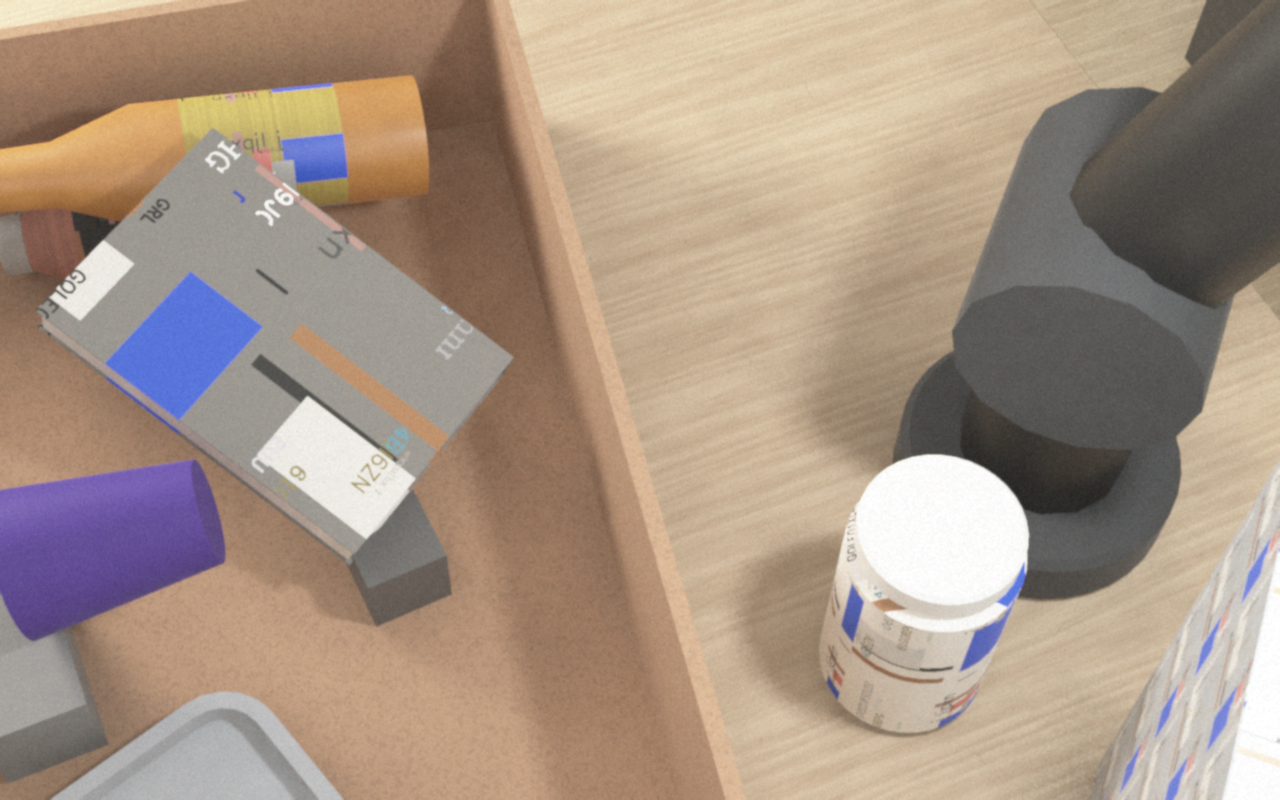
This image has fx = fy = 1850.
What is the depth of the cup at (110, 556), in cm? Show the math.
Physical size ≈ 5.6 cm
Edges: (98, 474), (118, 606)
Size in pixels = √((118 - 98)² + (606 - 474)²) = 134 px
Distance from the camera = focal length × physical size / size in pixels = 1850 × 5.6 / 134 = 77.3 cm
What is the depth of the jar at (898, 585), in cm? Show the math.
Physical size ≈ 7.2 cm
Edges: (837, 565), (1006, 622)
Size in pixels = √((1006 - 837)² + (622 - 565)²) = 178 px
Distance from the camera = focal length × physical size / size in pixels = 1850 × 7.2 / 178 = 74.8 cm
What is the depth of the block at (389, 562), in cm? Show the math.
Physical size ≈ 4.1 cm
Edges: (354, 579), (438, 539)
Size in pixels = √((438 - 354)² + (579 - 539)²) = 93 px
Distance from the camera = focal length × physical size / size in pixels = 1850 × 4.1 / 93 = 81.6 cm
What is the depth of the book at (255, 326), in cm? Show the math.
Physical size ≈ 17.7 cm
Edges: (120, 223), (432, 462)
Size in pixels = √((432 - 120)² + (462 - 223)²) = 393 px
Distance from the camera = focal length × physical size / size in pixels = 1850 × 17.7 / 393 = 83.3 cm
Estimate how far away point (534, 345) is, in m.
0.945
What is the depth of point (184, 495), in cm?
76.7
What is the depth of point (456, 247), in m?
0.979
